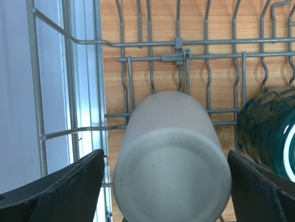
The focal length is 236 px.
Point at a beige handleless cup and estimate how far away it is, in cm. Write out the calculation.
Pixel: (171, 175)
Edges: (114, 169), (230, 171)
Size in the image = sqrt((230 - 114)^2 + (171 - 169)^2) = 116 px
Physical size ≈ 5.8 cm
Distance = focal length * physical size / size in the image = 236 * 5.8 / 116 = 11.8 cm
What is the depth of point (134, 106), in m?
0.25
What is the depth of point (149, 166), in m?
0.12
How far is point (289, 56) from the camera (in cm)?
24.5
